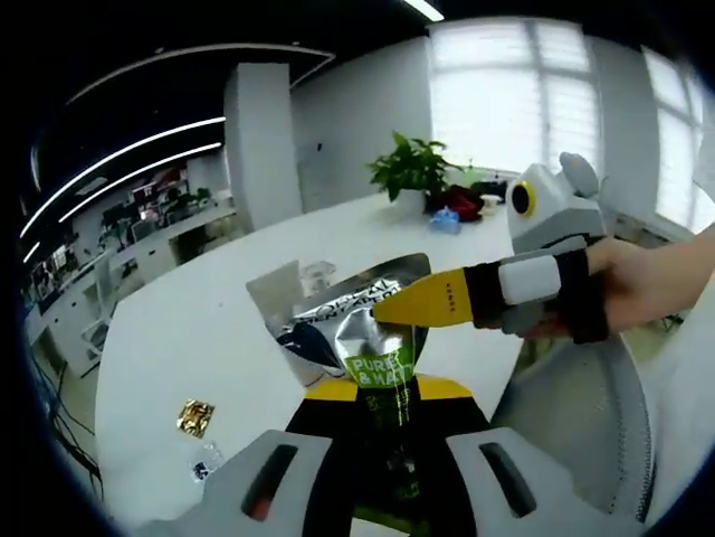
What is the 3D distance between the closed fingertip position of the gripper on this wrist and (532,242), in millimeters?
146

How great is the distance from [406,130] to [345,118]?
89.3cm

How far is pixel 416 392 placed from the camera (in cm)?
9.1

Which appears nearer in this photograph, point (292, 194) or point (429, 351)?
point (429, 351)

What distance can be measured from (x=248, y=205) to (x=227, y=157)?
80.2 centimetres

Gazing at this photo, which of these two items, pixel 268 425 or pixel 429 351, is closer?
pixel 268 425

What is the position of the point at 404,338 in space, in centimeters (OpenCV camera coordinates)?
(1.2, 3.1, 11.5)

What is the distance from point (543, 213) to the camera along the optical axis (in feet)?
0.429

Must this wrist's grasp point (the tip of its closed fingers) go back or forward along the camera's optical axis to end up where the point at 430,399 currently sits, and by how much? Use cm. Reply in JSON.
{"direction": "back", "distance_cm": 4.2}

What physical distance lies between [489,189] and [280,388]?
145.3 centimetres

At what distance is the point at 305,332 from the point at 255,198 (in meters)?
2.777

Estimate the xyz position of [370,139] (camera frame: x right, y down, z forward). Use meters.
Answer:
(-0.122, -1.593, 2.441)

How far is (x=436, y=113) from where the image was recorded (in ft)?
6.270

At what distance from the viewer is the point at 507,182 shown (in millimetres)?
1359

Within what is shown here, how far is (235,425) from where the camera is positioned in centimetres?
22.9

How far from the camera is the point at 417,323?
0.386ft

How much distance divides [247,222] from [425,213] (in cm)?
229.9

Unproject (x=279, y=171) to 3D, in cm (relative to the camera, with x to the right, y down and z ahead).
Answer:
(-122.1, -125.6, 248.0)

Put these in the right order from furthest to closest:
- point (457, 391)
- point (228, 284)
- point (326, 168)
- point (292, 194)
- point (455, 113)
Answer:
point (326, 168)
point (292, 194)
point (455, 113)
point (228, 284)
point (457, 391)

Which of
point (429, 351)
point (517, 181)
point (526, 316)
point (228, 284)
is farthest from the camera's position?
point (228, 284)

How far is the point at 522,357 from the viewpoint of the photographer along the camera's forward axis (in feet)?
1.009

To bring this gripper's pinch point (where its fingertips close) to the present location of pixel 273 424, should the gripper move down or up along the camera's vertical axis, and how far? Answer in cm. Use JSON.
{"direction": "down", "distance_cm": 14.2}

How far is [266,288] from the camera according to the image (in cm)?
20.4

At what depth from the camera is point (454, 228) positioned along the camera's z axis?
31.18 inches

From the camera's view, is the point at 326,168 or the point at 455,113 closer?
the point at 455,113

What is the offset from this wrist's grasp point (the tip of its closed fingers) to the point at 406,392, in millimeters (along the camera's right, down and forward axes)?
(14, 2, -27)

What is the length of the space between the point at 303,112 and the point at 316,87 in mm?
449
